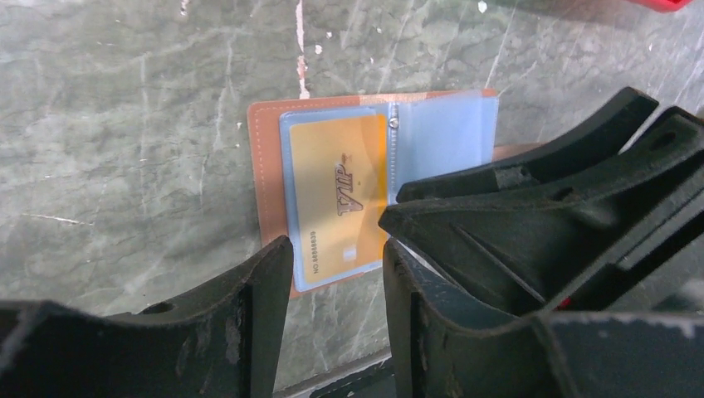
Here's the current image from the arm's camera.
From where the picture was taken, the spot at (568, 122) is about 290 millimetres away.
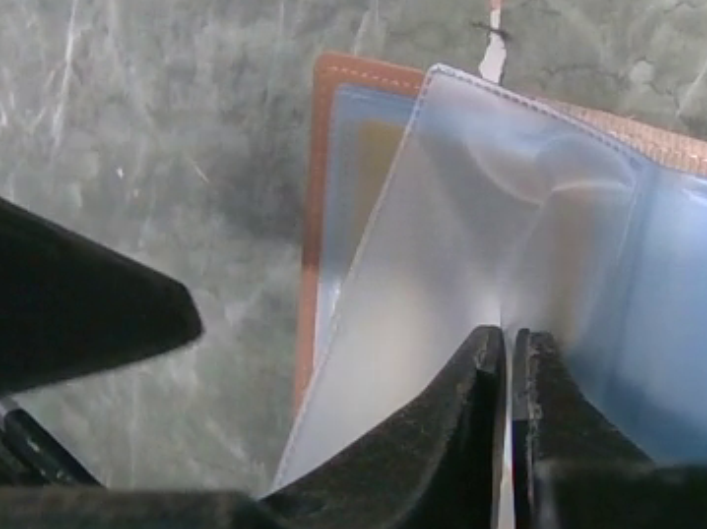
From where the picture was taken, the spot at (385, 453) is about 91 millimetres away.
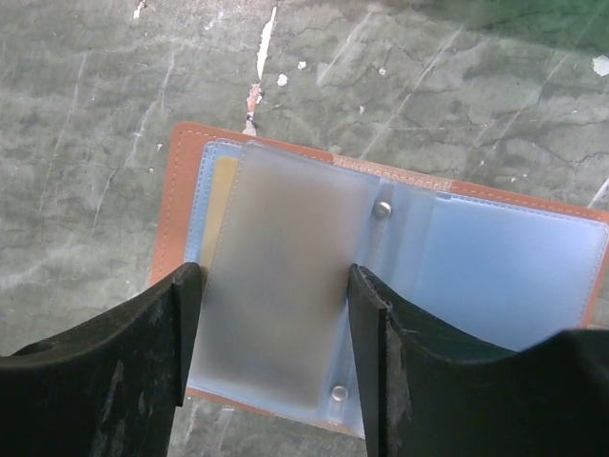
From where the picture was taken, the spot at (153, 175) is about 156 millimetres away.
